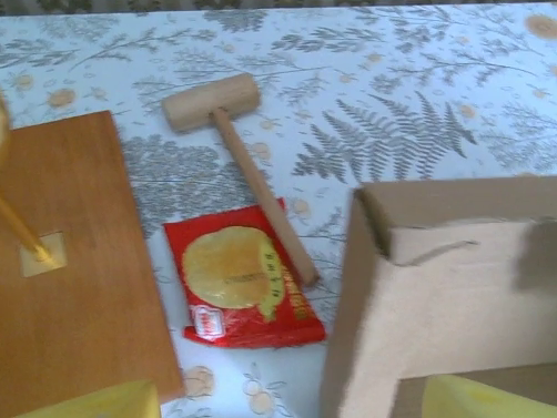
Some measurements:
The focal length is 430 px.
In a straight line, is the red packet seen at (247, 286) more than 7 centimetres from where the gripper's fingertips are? yep
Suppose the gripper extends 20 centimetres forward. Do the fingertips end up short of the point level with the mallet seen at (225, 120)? yep
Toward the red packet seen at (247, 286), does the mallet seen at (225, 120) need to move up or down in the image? down
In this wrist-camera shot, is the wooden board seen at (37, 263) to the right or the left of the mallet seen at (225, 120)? left
